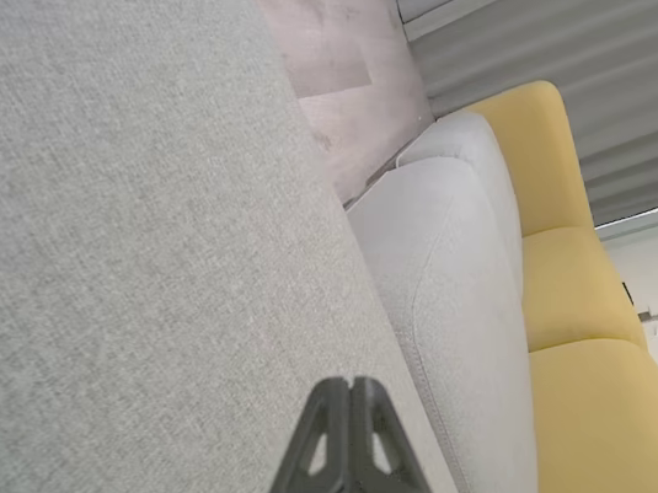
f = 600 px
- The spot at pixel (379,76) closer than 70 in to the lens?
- no
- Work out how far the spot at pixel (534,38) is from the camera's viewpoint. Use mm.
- about 3464 mm
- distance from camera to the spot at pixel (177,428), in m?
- about 0.172 m
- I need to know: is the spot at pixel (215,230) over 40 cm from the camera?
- no
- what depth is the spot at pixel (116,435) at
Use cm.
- about 15.2 cm
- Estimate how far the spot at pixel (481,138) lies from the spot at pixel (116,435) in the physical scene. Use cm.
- about 216.3 cm
